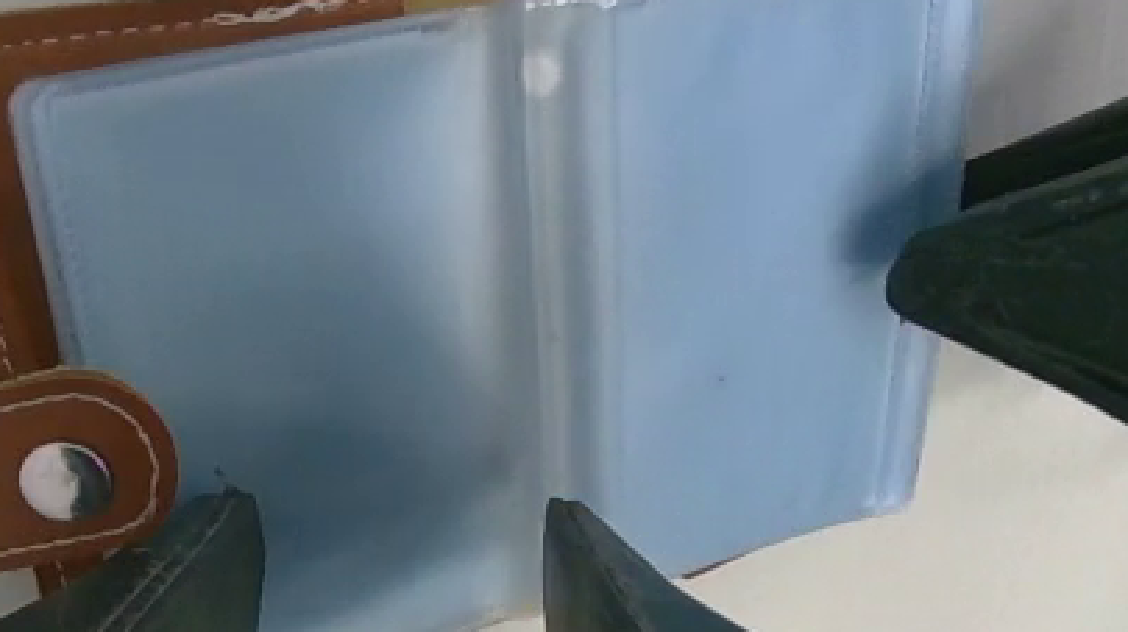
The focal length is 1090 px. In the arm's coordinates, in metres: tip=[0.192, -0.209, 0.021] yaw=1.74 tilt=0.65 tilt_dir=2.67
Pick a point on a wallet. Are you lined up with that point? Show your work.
Wallet: at (419, 254)
Where the gripper would land if lowered vertically: (375, 489)
Error right in the picture ≈ 0.007 m
Error up in the picture ≈ 0.034 m
Picture right, in the arm's axes = (cos(yaw), sin(yaw)) = (cos(1.74), sin(1.74)) = (-0.168, 0.986)
Picture up, in the arm's axes = (-sin(yaw), cos(yaw)) = (-0.986, -0.168)
Move = error right × picture right + error up × picture up = 0.007 × (-0.168, 0.986) + 0.034 × (-0.986, -0.168) = (-0.035, 0.001) m
Goal = tip + move = (0.192, -0.209) + (-0.035, 0.001) = (0.157, -0.208) m
Distance to move = √((-0.035)² + 0.001²) = 0.035 m
Lined up (within 0.02 m)? 0.035 ≥ 0.02, so no
